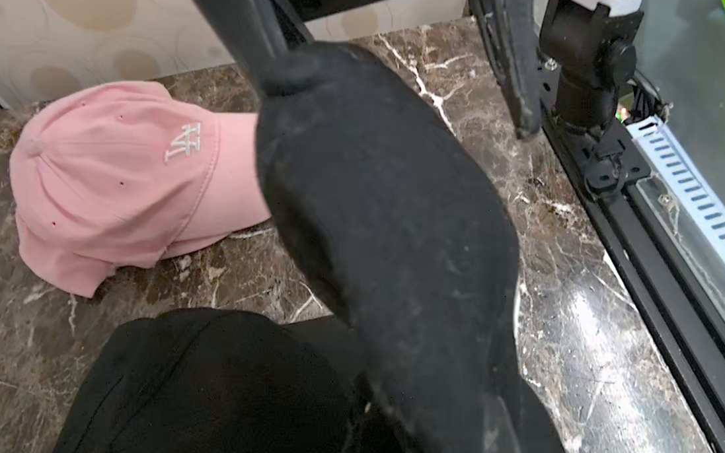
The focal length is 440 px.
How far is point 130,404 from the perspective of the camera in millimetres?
303

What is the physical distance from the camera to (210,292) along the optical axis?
45.9cm

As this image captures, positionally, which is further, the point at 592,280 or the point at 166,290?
the point at 166,290

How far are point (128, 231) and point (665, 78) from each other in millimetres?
598

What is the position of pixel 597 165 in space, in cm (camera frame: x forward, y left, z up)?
(42.1, -24.5, 5.8)

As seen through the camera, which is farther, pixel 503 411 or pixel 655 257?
pixel 655 257

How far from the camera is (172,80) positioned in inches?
25.90

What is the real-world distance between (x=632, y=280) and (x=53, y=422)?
19.02 inches

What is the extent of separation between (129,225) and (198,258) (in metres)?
0.067

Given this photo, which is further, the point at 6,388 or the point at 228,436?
the point at 6,388

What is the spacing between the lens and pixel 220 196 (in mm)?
461

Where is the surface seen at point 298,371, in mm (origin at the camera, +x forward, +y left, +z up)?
(306, 35, -83)

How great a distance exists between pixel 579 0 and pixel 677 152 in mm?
195

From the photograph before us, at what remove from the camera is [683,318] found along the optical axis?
336 millimetres

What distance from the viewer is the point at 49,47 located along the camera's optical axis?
700mm

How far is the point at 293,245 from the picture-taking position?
8.5 centimetres

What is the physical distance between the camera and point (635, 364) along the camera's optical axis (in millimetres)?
331

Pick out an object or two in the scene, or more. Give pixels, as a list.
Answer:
- close black cap (394, 252)
